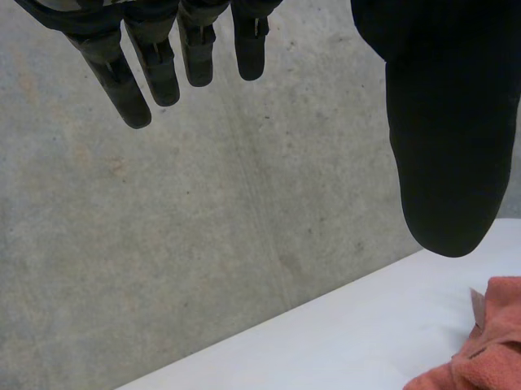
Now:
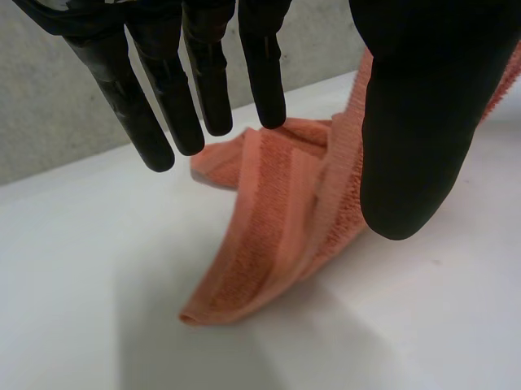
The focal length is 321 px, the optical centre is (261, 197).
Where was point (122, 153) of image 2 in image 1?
[210, 360]
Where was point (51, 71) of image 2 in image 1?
[155, 285]
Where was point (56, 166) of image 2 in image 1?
[147, 373]
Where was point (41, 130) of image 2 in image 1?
[139, 338]
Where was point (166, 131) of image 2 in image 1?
[249, 328]
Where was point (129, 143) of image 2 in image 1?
[215, 344]
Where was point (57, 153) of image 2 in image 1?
[150, 359]
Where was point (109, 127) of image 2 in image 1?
[198, 329]
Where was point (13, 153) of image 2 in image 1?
[113, 362]
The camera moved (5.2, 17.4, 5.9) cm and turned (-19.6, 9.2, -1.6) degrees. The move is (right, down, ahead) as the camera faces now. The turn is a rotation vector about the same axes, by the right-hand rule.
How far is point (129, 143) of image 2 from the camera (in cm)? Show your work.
In image 1: (215, 344)
Lens distortion: small
Corrected for the turn = (215, 344) rotated by (19.6, -9.2, 1.6) degrees = (164, 226)
Shift in y = 226 - 143 = 83 px
Pixels from centre = 226 - 197 = 29 px
Depth = (focal length × move down - pixels from centre × move ahead) / shift = (321 × 17.4 - 29 × 5.9) / 83 = (5585.4 - 171.1) / 83 = 5414.3 / 83 = 65.2 cm
